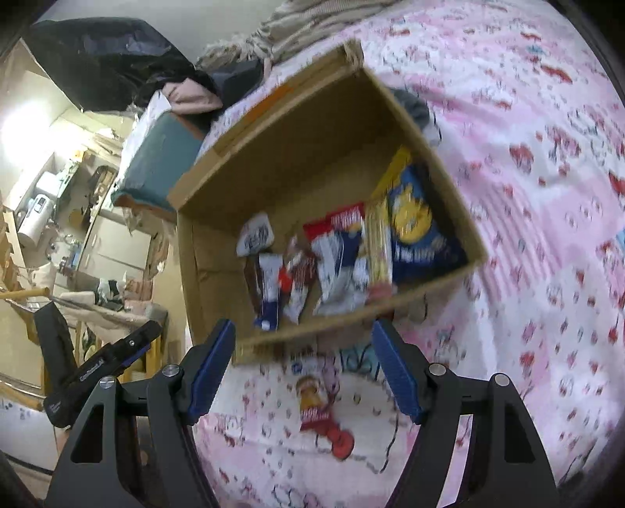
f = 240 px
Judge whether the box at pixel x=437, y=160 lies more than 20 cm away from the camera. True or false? False.
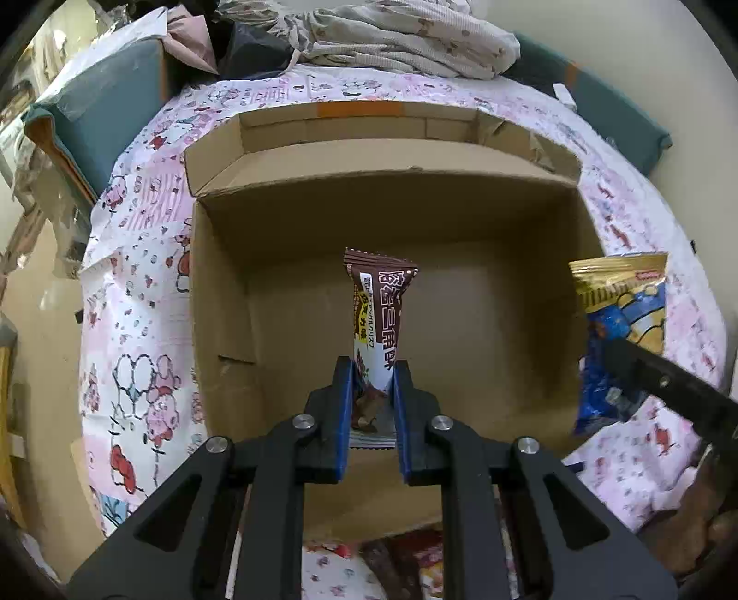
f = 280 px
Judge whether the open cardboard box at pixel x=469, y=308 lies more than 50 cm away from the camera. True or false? False.
